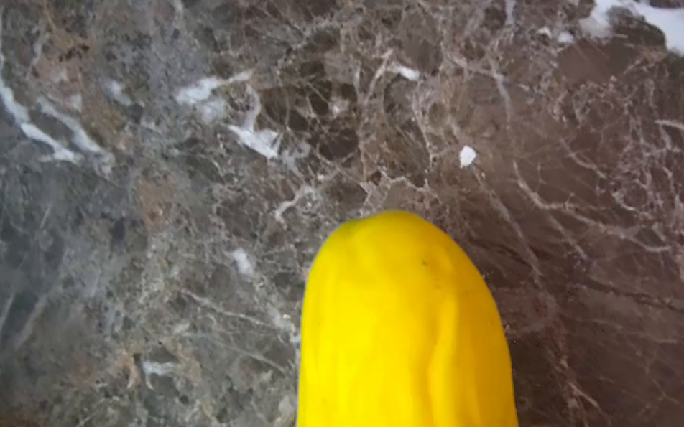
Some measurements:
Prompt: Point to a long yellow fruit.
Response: <407, 389>

